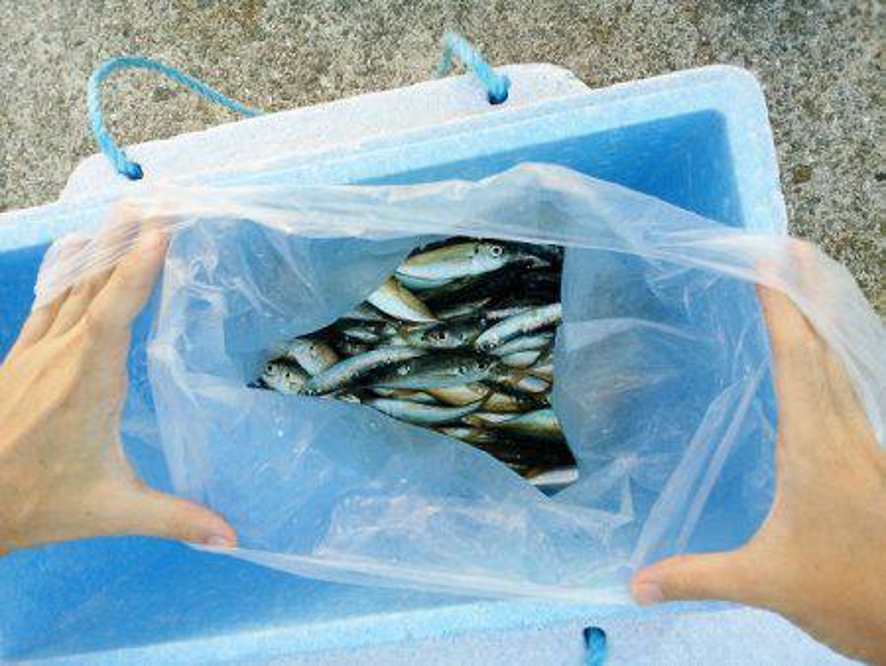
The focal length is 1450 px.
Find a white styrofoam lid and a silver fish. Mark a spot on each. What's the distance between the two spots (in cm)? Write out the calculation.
White styrofoam lid: pixel (321, 127), depth ≈ 109.7 cm
Silver fish: pixel (461, 261), depth ≈ 105.3 cm
Difference across the image ≈ 14.7 cm
Depth difference = 109.7 - 105.3 = 4.4 cm
Distance = √(difference across the image² + depth difference²) = √(14.7² + 4.4²) = 15.3 cm
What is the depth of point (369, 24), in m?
1.380
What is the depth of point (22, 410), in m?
0.907
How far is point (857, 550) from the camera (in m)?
0.824
